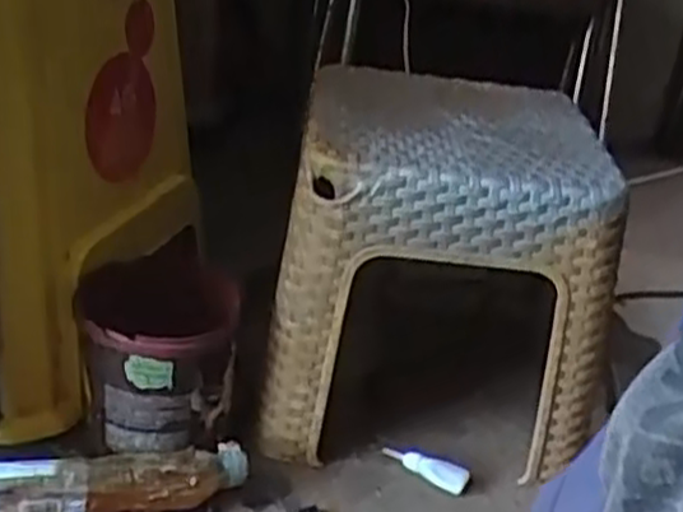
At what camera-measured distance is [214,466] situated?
0.758 meters

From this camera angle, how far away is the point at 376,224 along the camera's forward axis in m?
0.732

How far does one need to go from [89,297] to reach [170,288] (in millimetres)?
100

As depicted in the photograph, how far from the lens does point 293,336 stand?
0.768 metres

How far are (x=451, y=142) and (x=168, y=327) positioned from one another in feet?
1.622

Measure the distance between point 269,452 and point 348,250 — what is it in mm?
217

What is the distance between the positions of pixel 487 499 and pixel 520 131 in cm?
34.2

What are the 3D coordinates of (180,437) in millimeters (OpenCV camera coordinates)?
(-137, 154, 762)

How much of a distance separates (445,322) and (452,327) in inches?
0.64

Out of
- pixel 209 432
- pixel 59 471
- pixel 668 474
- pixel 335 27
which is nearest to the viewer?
pixel 668 474

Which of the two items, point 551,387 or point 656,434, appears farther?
point 551,387

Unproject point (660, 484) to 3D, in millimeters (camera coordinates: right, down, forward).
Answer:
(89, 64, 248)

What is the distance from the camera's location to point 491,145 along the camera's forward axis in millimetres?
803

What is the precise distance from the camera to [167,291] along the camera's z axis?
41.47 inches

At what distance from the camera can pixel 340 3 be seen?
1432 mm

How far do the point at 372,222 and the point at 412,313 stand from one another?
44.6 cm

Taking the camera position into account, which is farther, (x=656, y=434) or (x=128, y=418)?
(x=128, y=418)

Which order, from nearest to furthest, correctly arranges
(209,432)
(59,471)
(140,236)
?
(59,471), (209,432), (140,236)

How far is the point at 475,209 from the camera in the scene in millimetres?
726

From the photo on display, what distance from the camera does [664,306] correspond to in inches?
46.96

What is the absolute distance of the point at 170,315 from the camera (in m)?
1.106

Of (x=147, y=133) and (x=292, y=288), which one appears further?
(x=147, y=133)

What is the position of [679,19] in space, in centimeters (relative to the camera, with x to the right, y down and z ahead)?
(60.0, -42.0, 157.3)
